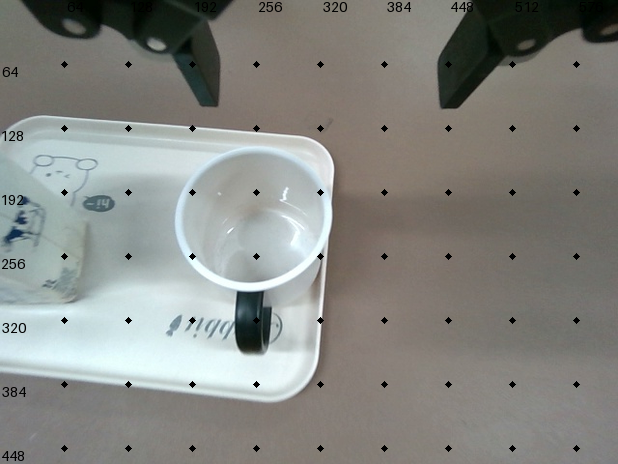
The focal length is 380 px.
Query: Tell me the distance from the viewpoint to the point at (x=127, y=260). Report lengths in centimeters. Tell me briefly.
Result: The depth at the point at (x=127, y=260) is 30.5 cm.
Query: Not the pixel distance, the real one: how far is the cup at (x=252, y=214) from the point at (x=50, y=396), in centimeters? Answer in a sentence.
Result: Going straight from the cup at (x=252, y=214) to the point at (x=50, y=396) covers 19.9 cm.
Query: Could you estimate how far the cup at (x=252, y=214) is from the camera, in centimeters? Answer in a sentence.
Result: The estimated depth of the cup at (x=252, y=214) from the camera is 31.7 cm.
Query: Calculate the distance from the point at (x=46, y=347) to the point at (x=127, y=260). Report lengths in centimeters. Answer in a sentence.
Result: The estimated distance from the point at (x=127, y=260) to the point at (x=46, y=347) is 8.4 cm.
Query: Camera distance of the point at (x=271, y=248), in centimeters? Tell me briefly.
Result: The depth at the point at (x=271, y=248) is 30.7 cm.
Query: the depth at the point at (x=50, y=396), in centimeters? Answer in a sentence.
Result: The distance between the lens and the point at (x=50, y=396) is 26.8 cm.
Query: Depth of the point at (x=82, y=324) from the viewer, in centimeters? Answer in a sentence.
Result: Along the camera's viewing axis, the point at (x=82, y=324) is 28.5 cm out.
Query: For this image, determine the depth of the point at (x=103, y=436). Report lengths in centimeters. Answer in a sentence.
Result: The distance from the camera to the point at (x=103, y=436) is 25.9 cm.
